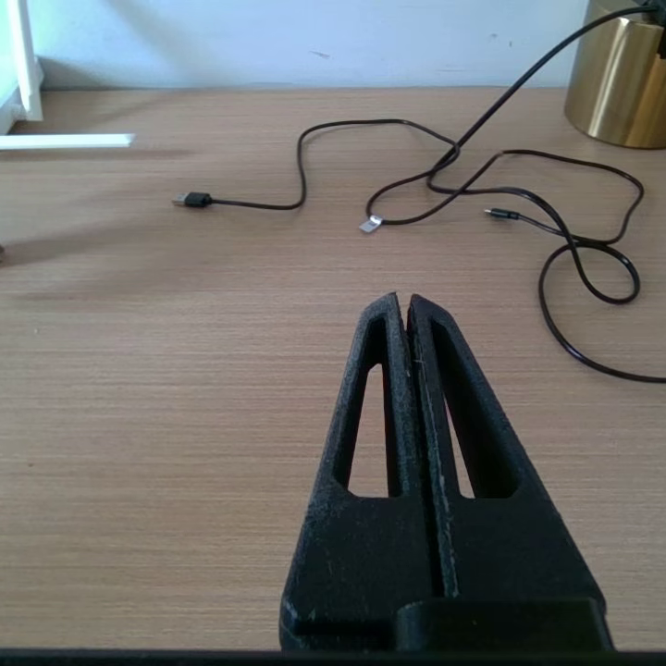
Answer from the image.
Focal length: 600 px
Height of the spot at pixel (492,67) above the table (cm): 2.2
